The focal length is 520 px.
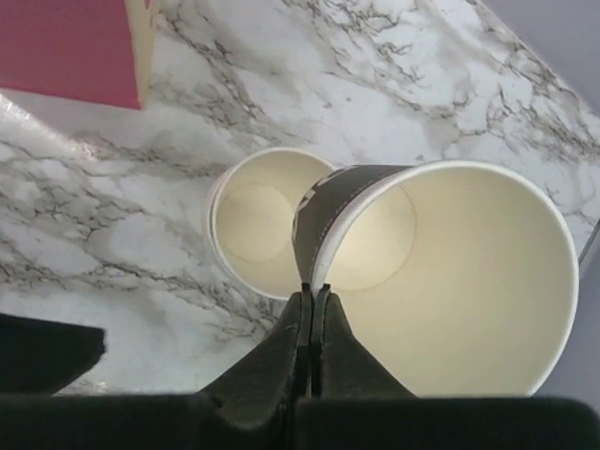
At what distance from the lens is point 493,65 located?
1.695 feet

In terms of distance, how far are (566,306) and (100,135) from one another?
14.76 inches

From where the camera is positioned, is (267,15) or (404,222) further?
(267,15)

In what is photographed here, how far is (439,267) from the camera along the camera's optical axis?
8.83 inches

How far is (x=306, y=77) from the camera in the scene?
468 millimetres

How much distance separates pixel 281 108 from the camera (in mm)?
463

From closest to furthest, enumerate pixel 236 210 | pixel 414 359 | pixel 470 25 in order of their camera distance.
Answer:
pixel 414 359 < pixel 236 210 < pixel 470 25

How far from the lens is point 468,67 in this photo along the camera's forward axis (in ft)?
1.670

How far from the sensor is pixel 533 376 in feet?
0.531

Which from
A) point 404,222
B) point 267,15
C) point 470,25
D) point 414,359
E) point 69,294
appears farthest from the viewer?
point 470,25

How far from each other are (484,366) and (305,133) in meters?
0.325

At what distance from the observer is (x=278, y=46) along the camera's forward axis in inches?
18.14

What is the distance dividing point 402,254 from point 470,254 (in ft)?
0.152

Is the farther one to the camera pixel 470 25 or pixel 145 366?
pixel 470 25

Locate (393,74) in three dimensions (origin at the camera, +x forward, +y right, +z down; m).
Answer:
(0.489, 0.089, -0.143)

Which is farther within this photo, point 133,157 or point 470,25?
point 470,25

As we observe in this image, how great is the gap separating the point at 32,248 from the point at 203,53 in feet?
0.685

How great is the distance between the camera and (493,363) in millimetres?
176

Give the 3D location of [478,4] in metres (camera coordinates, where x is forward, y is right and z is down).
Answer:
(0.510, 0.180, -0.222)

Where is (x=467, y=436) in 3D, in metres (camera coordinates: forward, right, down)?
(0.031, 0.010, 0.013)

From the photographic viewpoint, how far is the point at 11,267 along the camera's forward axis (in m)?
0.413

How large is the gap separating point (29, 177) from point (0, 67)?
106mm

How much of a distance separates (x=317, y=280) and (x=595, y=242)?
55.1cm
